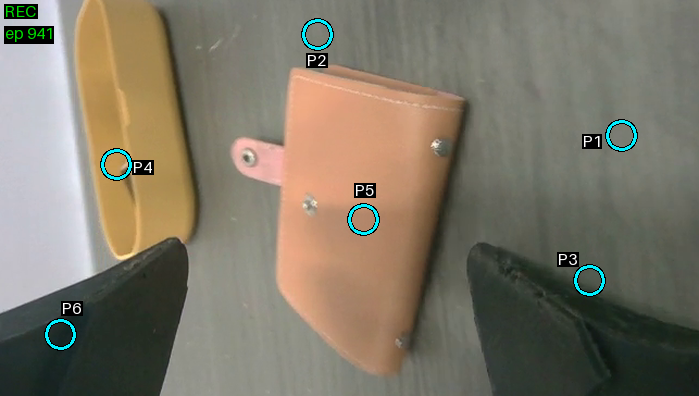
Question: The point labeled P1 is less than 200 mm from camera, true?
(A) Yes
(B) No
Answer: (A) Yes

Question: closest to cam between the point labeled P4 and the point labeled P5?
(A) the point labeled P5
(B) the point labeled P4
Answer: (A) the point labeled P5

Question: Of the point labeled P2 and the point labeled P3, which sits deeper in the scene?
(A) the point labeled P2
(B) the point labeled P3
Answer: (A) the point labeled P2

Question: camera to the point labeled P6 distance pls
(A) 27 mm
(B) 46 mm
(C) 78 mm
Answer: (C) 78 mm

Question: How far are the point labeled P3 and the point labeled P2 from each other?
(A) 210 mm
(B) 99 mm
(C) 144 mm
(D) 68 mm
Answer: (C) 144 mm

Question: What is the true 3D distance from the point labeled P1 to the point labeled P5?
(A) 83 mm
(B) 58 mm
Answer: (A) 83 mm

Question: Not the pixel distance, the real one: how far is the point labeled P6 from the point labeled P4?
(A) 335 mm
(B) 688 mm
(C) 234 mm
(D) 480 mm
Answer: (A) 335 mm

